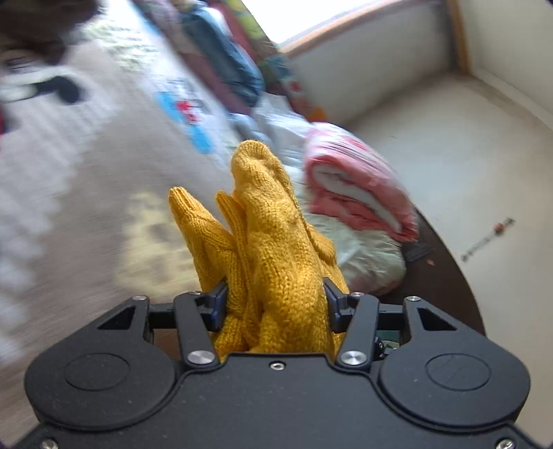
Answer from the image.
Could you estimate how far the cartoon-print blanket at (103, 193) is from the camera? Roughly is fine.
About 0.2 m from the camera.

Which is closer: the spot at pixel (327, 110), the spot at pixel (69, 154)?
Closer: the spot at pixel (69, 154)

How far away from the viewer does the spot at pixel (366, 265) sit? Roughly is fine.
The camera is 0.9 m from the spot at pixel (366, 265).

